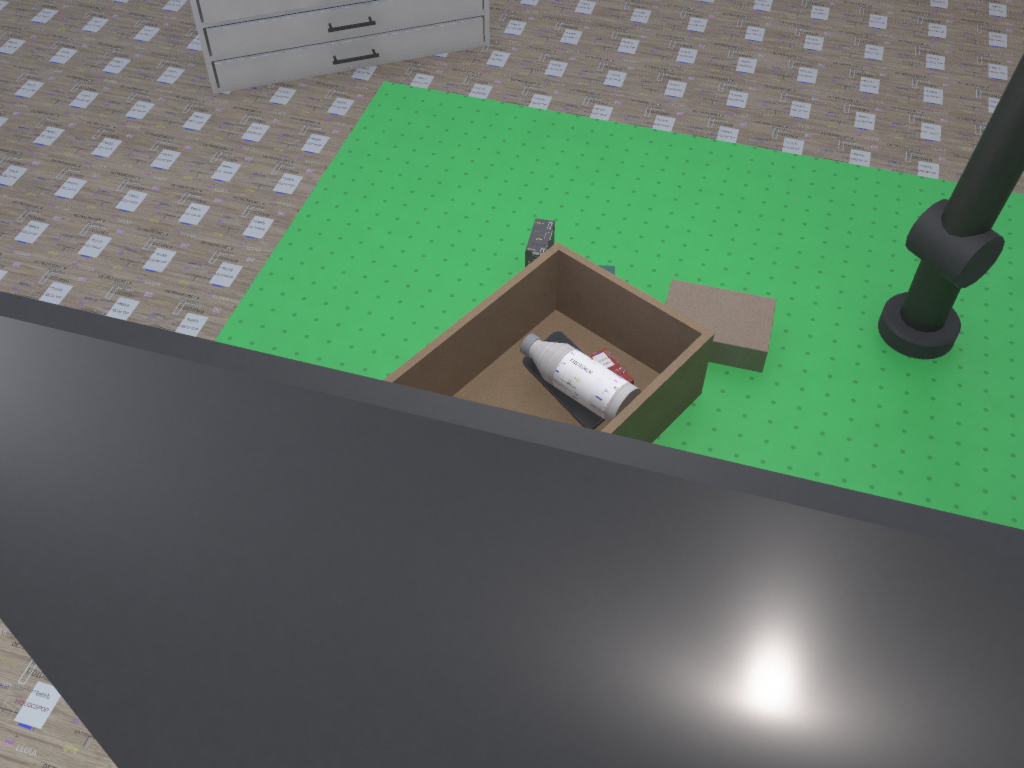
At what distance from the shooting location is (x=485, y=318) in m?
1.37

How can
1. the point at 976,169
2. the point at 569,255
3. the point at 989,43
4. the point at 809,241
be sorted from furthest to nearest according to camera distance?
1. the point at 989,43
2. the point at 809,241
3. the point at 569,255
4. the point at 976,169

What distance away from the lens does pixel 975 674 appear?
2.212 feet

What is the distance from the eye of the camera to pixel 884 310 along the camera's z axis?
147.7 centimetres

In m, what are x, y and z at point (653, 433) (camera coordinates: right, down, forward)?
(0.183, 0.064, 1.349)

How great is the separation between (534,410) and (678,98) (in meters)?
1.84

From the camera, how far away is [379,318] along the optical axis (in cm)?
151.1

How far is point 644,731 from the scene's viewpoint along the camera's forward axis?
88.8 cm

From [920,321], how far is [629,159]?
562 mm

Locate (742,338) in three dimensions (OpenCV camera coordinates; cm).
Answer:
(31.5, -6.2, 142.6)

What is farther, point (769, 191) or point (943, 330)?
point (769, 191)

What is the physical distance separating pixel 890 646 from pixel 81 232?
239.8 centimetres

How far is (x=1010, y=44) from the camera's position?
10.354ft

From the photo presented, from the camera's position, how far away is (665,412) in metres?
1.34

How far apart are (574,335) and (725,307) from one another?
0.705 feet

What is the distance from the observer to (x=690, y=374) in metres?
1.34

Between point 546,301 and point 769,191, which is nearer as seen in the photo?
point 546,301
